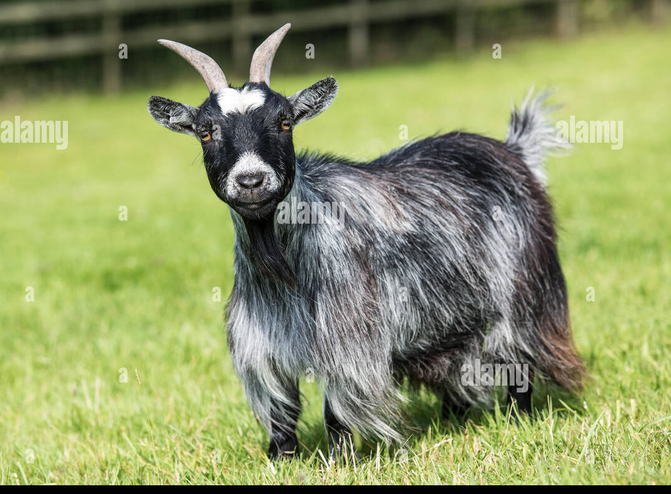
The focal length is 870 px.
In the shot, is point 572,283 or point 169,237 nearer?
point 572,283

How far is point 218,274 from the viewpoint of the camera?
7.27 meters

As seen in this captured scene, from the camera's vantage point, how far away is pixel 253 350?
3919 millimetres

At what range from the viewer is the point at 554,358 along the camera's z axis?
14.7ft

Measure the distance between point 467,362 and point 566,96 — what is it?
10499 mm

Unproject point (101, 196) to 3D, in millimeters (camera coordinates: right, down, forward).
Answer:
(-3074, -662, 11305)

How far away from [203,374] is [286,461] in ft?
4.98

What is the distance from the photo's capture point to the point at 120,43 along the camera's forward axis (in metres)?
19.3

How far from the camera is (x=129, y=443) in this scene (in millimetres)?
4271

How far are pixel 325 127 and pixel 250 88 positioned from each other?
33.1ft

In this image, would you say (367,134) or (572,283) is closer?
(572,283)

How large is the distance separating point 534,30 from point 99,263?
1584cm

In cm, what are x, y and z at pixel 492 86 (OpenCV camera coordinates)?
(292, -299, 1623)

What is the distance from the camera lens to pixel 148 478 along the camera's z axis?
13.0ft

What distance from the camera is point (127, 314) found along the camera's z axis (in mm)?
6519

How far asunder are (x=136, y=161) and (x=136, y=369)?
873cm

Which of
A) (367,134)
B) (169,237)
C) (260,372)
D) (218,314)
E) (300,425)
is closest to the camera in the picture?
(260,372)

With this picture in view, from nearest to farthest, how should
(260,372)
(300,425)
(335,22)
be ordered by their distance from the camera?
(260,372) < (300,425) < (335,22)

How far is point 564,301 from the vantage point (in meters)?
4.60

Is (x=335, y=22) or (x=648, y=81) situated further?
(x=335, y=22)

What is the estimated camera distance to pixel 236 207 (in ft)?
11.5

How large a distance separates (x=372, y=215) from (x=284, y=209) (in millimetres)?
465

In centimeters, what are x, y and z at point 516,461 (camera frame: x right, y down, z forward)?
(76, 90, 366)
